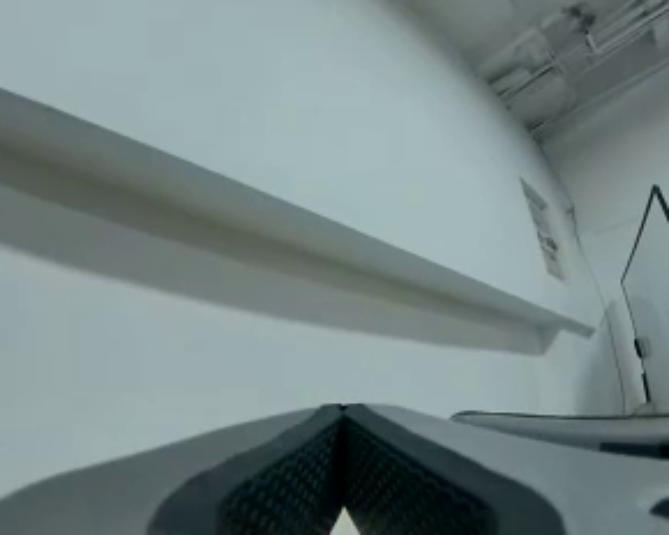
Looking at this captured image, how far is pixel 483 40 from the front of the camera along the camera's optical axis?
1.884 metres

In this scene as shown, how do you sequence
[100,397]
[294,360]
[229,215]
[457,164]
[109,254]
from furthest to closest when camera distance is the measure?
[457,164]
[294,360]
[229,215]
[109,254]
[100,397]

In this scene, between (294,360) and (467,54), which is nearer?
(294,360)

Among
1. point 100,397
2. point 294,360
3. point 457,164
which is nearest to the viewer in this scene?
point 100,397

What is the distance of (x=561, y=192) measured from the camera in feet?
7.834

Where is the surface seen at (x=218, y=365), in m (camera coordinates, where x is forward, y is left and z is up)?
(0.601, 0.208, -0.178)

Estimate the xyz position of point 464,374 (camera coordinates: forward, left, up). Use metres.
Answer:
(1.093, -0.426, -0.358)

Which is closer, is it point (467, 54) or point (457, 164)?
point (457, 164)

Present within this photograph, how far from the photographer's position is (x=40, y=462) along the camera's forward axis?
37.4cm

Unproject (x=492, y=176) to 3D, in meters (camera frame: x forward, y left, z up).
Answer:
(1.418, -0.696, 0.394)

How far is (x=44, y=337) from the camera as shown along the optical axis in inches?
16.95

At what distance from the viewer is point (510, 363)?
52.84 inches

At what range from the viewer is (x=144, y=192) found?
1.875 ft

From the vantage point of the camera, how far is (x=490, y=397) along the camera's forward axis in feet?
3.782

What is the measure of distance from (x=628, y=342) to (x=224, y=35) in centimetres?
253.4

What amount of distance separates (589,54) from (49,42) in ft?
9.446

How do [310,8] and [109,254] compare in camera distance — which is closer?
[109,254]

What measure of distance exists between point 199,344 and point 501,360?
116.2 centimetres

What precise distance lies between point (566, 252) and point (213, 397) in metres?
2.155

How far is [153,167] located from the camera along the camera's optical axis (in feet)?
1.653

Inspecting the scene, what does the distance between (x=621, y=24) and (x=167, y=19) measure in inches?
109.80

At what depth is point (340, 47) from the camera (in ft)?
3.078

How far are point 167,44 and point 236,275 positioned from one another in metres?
0.463
